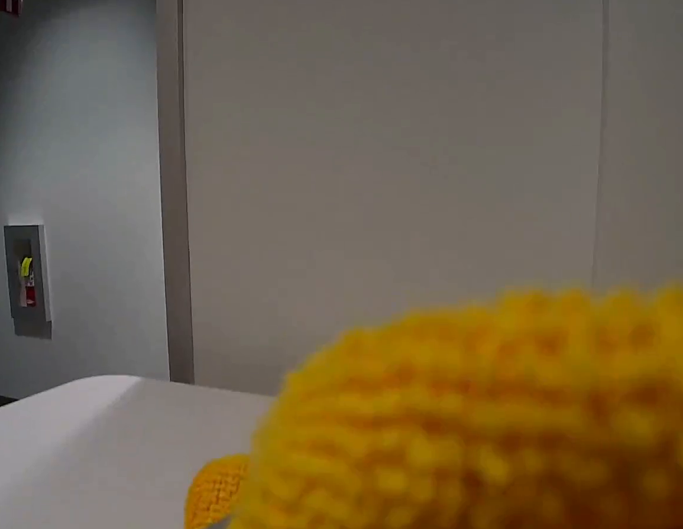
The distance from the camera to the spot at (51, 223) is 113 inches.
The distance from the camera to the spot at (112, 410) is 19 inches.
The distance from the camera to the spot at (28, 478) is 14 inches.
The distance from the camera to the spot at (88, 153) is 107 inches.
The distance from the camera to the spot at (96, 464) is 15 inches.
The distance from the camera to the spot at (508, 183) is 21 inches.
